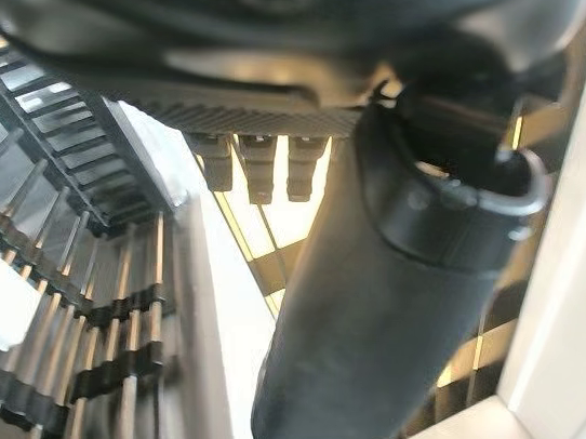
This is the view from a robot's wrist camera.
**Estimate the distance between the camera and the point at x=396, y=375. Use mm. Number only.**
67

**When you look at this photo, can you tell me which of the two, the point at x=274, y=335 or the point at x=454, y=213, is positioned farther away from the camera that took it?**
point at x=274, y=335

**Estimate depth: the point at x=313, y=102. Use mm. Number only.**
61

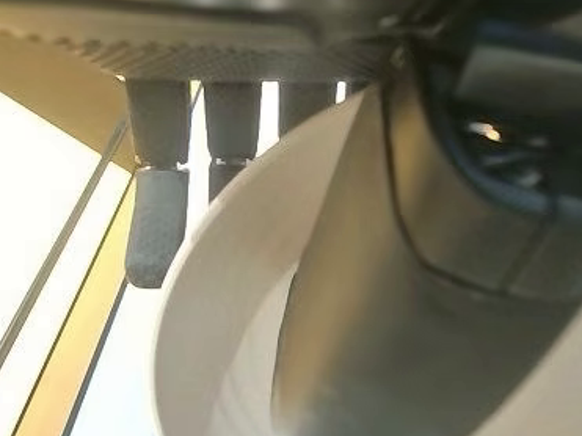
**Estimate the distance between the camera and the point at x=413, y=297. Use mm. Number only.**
63

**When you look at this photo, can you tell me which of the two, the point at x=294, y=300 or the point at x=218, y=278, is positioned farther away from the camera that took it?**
point at x=218, y=278

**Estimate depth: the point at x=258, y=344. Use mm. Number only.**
134

